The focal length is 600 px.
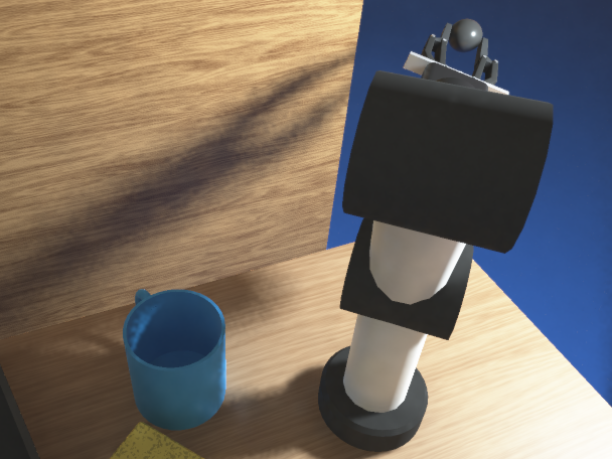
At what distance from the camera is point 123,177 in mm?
863

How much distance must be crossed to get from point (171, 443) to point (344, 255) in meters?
0.33

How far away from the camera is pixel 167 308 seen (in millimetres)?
565

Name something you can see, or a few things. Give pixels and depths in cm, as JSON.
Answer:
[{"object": "mug", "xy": [176, 343], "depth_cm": 60.4}, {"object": "ball", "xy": [465, 35], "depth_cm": 79.2}]

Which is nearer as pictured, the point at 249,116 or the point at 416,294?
the point at 416,294

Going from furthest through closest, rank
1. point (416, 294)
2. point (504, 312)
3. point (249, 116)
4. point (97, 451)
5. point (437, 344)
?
point (249, 116), point (504, 312), point (437, 344), point (97, 451), point (416, 294)

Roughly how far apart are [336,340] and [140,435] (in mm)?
231

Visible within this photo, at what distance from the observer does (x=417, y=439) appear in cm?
57.2

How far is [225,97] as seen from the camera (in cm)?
85.4

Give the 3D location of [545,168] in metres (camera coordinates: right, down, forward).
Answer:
(0.779, -0.201, 2.057)

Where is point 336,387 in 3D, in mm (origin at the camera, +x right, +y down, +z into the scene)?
(28, 145, 564)

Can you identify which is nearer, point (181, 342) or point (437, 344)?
point (181, 342)

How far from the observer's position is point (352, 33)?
88.3cm

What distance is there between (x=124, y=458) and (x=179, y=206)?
51.4 centimetres

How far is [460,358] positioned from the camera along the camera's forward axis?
25.40 inches

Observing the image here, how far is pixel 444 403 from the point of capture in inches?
23.78

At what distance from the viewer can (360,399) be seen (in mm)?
544

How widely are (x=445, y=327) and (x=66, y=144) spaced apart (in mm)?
576
